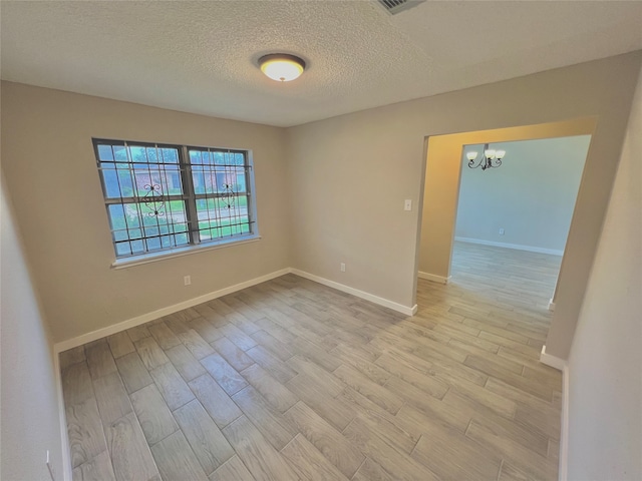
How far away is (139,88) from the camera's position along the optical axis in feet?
6.88

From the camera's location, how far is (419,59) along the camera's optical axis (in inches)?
65.0

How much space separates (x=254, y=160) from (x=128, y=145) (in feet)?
4.64

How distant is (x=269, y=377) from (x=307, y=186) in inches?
101

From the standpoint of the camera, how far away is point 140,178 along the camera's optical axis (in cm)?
269

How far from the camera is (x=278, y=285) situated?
382 centimetres

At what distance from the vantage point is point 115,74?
71.7 inches

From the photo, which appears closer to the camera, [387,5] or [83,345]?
[387,5]

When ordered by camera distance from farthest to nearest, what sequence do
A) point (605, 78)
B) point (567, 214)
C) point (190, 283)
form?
1. point (567, 214)
2. point (190, 283)
3. point (605, 78)

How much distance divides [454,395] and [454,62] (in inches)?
92.6

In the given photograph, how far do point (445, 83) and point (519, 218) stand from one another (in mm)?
5054

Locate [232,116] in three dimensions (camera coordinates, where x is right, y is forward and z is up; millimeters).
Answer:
(-1082, 3062, 1509)

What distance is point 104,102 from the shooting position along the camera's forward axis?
7.60ft

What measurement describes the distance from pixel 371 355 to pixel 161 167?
298cm

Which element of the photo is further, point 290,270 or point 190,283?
point 290,270

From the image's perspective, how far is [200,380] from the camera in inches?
79.5

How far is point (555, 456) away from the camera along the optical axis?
56.8 inches

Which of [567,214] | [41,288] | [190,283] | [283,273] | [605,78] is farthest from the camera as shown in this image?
[567,214]

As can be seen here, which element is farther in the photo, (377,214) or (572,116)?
(377,214)

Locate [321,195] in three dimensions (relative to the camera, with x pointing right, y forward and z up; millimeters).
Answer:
(7, 3586, 637)

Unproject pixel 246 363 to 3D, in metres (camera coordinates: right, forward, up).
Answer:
(-0.66, 2.21, -1.08)

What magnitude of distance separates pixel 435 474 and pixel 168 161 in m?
3.56

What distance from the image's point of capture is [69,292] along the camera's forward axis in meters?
2.32
